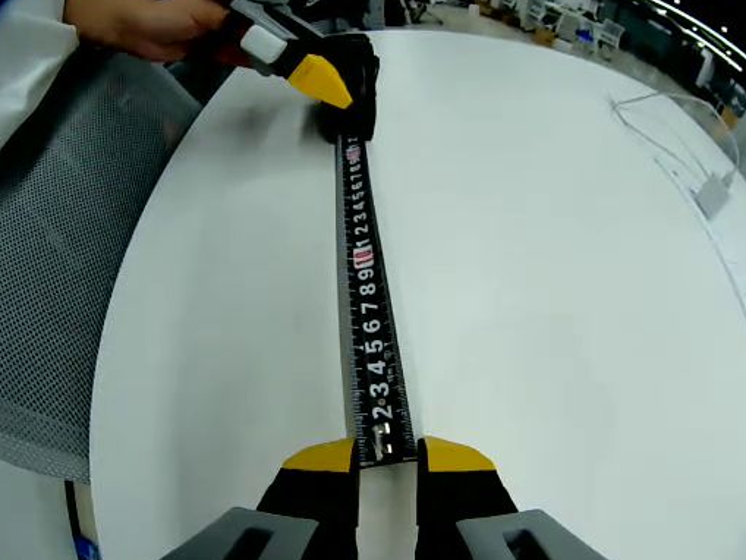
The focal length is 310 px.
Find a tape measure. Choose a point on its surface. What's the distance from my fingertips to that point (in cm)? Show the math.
Where the fingertips would meet: pixel (398, 425), depth ≈ 12.5 cm
Tape measure: pixel (377, 402), depth ≈ 12.7 cm
Ahead = object depth - fingertip depth = 12.7 - 12.5 = 0.2 cm
Right of the fingertips ≈ -0.9 cm
Down from the fingertips ≈ -1.1 cm
Straight-line distance = √(ahead² + right² + down²) = √(0.2² + (-0.9)² + (-1.1)²) = 1.4 cm
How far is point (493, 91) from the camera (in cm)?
30.2
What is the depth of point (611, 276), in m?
0.176
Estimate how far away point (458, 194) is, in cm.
20.6
